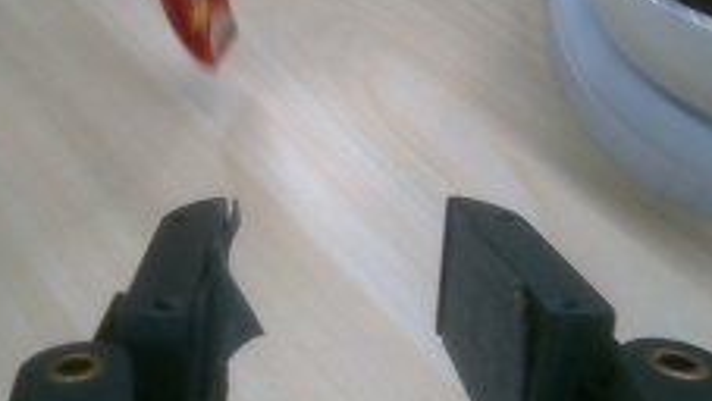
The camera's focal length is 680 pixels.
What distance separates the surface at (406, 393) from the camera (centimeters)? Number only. 20.6
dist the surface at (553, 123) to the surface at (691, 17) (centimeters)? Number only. 7.4
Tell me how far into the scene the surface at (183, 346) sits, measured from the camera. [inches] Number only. 2.9
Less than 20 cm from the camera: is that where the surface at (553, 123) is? no
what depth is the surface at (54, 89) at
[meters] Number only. 0.269
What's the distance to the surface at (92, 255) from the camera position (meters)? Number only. 0.233
